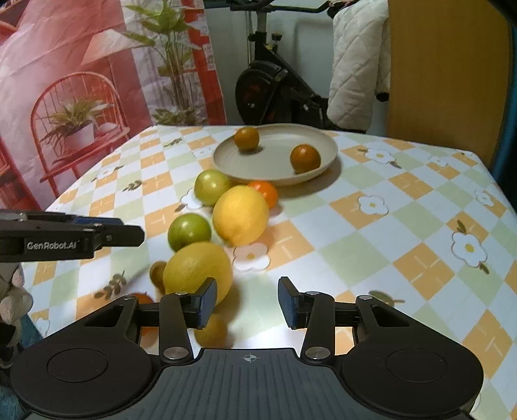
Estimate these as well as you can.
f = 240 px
[request] I'm about to grab the small yellow fruit seen at column 241, row 212. How wide is it? A rough figure will do. Reply in plain English.
[reply] The small yellow fruit seen at column 241, row 212: about 5 cm.
[request] Tell me the distance between the orange seen at column 271, row 191 and the small yellow fruit seen at column 241, row 212. A rough figure will do. Tell me briefly.
[reply] roughly 7 cm
[request] Camera-to-wide cream-coloured round plate seen at column 268, row 162 range? A rough figure will do. Tell me briefly.
[reply] 37 cm from the camera.
[request] Please report the distance between the lens and the black exercise bike seen at column 271, row 94. A rough figure will do. Tell me briefly.
[reply] It's roughly 113 cm from the lens.
